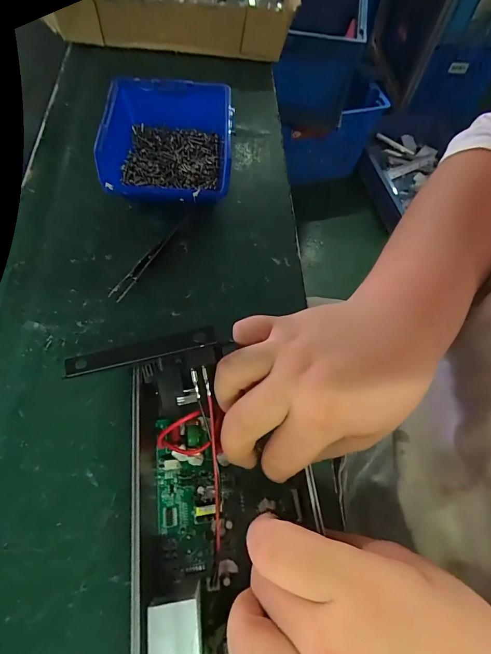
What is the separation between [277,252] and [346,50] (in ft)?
3.11

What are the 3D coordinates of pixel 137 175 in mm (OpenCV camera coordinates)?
(-107, -152, 342)

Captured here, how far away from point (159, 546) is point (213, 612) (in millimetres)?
49

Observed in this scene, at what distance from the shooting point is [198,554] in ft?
0.71

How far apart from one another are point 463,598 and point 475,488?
0.327 ft

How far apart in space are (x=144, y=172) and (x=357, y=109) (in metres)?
1.18

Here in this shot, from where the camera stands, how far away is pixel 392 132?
166.2 centimetres

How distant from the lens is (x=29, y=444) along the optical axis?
247mm

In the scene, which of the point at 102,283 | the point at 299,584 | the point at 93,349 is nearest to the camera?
the point at 299,584

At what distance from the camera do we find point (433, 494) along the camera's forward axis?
9.30 inches

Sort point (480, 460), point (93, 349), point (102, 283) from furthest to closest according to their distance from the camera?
point (102, 283)
point (93, 349)
point (480, 460)

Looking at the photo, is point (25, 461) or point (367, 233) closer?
point (25, 461)

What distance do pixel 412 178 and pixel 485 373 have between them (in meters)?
1.46

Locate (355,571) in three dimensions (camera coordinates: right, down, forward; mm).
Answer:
(45, 100, 139)

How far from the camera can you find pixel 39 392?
263 mm

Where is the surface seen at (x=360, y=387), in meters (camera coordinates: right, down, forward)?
(0.059, 0.031, 0.175)

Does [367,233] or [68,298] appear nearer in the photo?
[68,298]

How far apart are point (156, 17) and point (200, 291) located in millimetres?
409

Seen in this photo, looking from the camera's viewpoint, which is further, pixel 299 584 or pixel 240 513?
pixel 240 513

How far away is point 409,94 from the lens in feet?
4.97

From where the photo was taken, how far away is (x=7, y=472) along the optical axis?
0.780ft

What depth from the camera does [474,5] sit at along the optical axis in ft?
3.71

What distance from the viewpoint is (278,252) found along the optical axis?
343 millimetres
